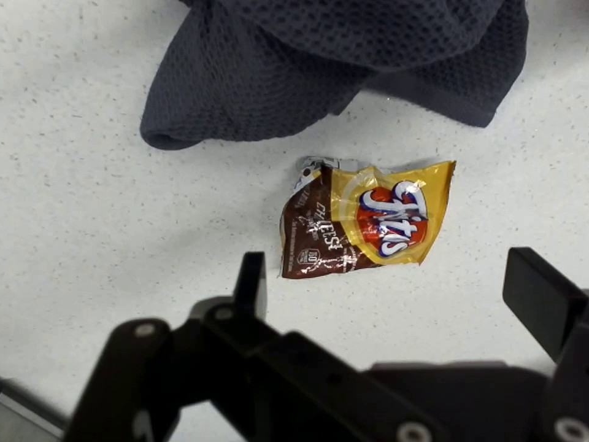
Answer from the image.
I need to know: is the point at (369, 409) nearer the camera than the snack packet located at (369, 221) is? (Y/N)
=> Y.
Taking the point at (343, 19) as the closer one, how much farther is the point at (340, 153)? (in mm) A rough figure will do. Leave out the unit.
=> 149
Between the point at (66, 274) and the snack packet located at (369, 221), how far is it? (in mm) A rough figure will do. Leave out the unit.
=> 269
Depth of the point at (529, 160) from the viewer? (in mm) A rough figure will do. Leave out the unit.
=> 342
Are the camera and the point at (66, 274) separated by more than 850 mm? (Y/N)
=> N.
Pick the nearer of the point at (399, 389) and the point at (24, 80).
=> point at (399, 389)
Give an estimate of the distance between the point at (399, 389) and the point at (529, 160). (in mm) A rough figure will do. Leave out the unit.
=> 309
